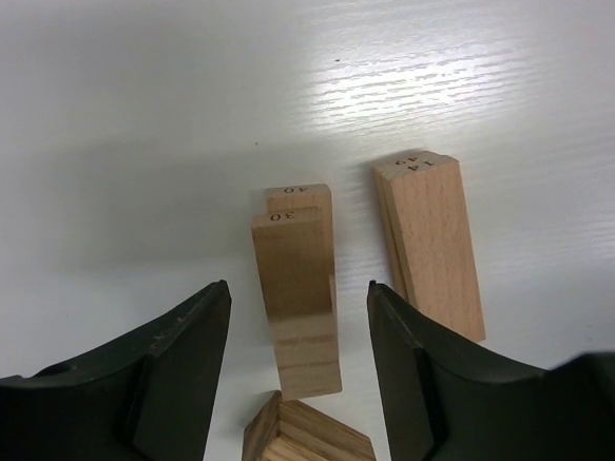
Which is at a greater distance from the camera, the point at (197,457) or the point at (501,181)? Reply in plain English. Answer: In this photo, of the point at (197,457) and the point at (501,181), the more distant one is the point at (501,181).
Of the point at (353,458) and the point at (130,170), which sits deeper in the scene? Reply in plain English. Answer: From the camera's viewpoint, the farther of the point at (353,458) and the point at (130,170) is the point at (353,458).
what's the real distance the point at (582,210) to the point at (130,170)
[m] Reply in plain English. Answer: distance from the point at (582,210) to the point at (130,170) is roughly 0.188 metres
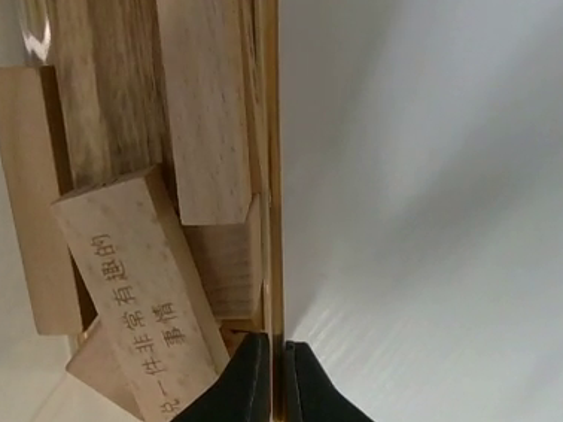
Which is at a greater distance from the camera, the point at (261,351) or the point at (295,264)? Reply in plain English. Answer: In this photo, of the point at (261,351) and the point at (295,264), the more distant one is the point at (295,264).
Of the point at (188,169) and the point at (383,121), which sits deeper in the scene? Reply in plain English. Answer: From the camera's viewpoint, the farther of the point at (188,169) and the point at (383,121) is the point at (383,121).
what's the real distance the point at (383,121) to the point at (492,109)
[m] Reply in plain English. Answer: distance from the point at (383,121) to the point at (492,109) is roughly 0.032 metres
